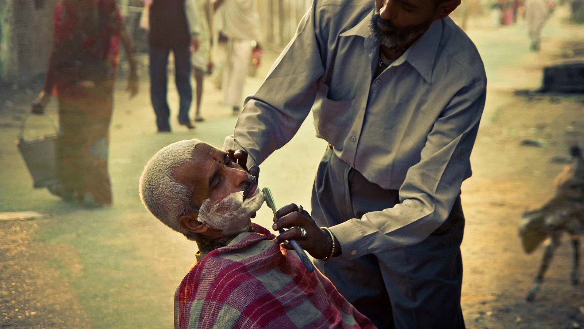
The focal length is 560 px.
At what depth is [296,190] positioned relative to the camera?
17.5 ft

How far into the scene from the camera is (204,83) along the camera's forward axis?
7609 millimetres

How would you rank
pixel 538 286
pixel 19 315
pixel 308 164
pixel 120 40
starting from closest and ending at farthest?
pixel 19 315 < pixel 538 286 < pixel 120 40 < pixel 308 164

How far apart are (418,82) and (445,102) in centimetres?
14

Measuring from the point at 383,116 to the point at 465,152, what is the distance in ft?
1.08

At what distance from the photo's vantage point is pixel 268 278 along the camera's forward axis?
1727 millimetres

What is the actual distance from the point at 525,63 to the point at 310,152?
28.4 ft

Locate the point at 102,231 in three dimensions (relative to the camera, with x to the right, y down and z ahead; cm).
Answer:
(-133, 47, 394)

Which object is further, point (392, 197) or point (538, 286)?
point (538, 286)

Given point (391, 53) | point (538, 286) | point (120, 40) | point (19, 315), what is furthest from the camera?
point (120, 40)

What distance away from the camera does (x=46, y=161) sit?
14.2 feet

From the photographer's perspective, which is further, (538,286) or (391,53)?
(538,286)

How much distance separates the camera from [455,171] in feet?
6.32

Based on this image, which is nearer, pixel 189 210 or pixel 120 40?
pixel 189 210

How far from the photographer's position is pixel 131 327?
2.88 metres

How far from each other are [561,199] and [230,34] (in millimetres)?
5197

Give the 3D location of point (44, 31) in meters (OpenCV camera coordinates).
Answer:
(-1.98, -1.06, 4.50)

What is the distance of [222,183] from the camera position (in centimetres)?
171

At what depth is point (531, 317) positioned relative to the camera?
3.38 m

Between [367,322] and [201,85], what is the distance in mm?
5389

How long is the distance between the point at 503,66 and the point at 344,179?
12.1m

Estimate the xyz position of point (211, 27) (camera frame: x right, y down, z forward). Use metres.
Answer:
(-1.06, -1.80, 7.40)

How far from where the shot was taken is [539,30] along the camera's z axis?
13.7 m
